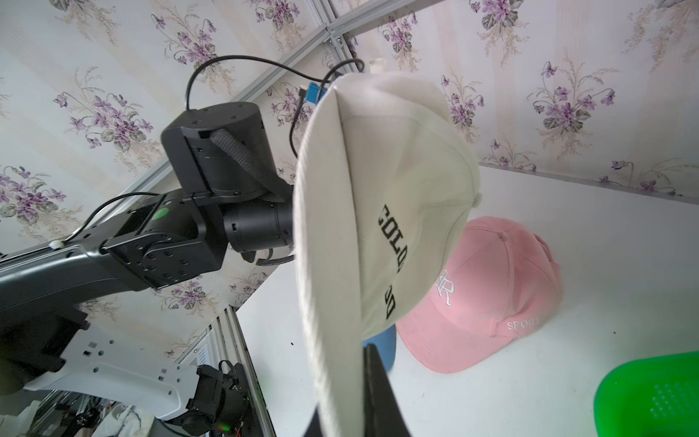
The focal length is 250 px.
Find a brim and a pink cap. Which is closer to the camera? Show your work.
Brim: at (447, 349), depth ~ 38.4 cm
Pink cap: at (493, 296), depth ~ 34.6 cm
Depths: 34.6 < 38.4
Closer to the camera: pink cap
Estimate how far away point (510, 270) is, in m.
0.347
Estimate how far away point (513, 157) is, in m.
0.579
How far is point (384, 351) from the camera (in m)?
0.435
